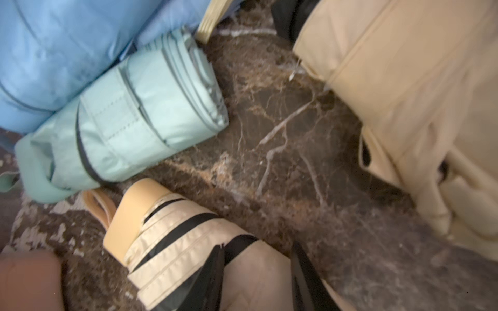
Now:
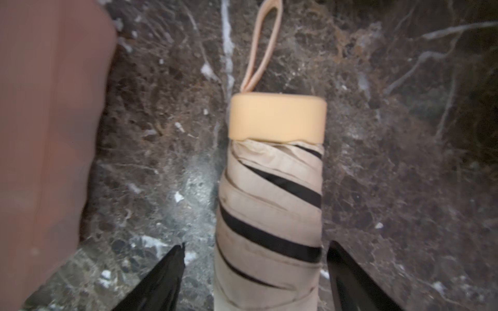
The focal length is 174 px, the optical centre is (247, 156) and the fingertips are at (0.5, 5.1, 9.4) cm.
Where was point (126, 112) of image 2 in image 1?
[92, 300]
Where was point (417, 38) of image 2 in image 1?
[257, 146]
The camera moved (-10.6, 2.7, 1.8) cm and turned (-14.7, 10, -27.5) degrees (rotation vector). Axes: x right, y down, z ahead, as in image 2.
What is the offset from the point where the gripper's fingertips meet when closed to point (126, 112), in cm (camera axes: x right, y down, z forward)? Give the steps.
Same point in image 1: (92, 300)
Lens distortion: small
Corrected for the turn = (92, 300) rotated by (14.7, -10, 27.5) degrees = (5, 163)
Disparity in x = 5 - 126 = -121 px
Pixels from centre = 5 - 247 = -242 px
Depth = (focal length * move right - pixels from centre * move ahead) / disparity = (174 * (-10.6) - (-242) * 1.8) / (-121) = (-1844.4 - (-435.6)) / (-121) = -1408.8 / (-121) = 11.6 cm
Right of the camera ≈ -8.1 cm
Down from the camera ≈ -2.7 cm
Offset = (right, down, depth) - fingertips = (-8.1, -2.7, 11.6) - (0.5, 5.1, 9.4) = (-8.6, -7.8, 2.2) cm
Between the fingers? no
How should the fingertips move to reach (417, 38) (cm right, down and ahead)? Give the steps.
Same point in image 1: (257, 146)
Lens distortion: small
Corrected for the turn = (257, 146) rotated by (14.7, -10, 27.5) degrees = (242, 100)
Disparity in x = 242 - 417 = -175 px
Pixels from centre = 242 - 247 = -5 px
Depth = (focal length * move right - pixels from centre * move ahead) / disparity = (174 * (-10.6) - (-5) * 1.8) / (-175) = (-1844.4 - (-9)) / (-175) = -1835.4 / (-175) = 10.5 cm
Right of the camera ≈ 10.3 cm
Down from the camera ≈ -6.7 cm
Offset = (right, down, depth) - fingertips = (10.3, -6.7, 10.5) - (0.5, 5.1, 9.4) = (9.8, -11.8, 1.1) cm
Between the fingers? no
